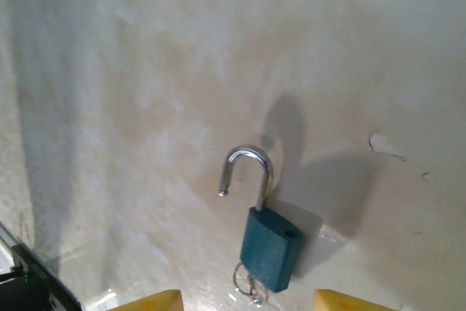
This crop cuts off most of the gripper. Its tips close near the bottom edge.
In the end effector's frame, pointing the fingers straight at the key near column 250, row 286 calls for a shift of 0.1 cm right and 3.1 cm down.
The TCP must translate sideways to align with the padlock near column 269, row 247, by 0.8 cm right.
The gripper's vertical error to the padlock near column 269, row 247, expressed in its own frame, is 0.2 cm up.
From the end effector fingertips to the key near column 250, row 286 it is 5.1 cm.
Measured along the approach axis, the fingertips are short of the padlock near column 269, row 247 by 2.5 cm.
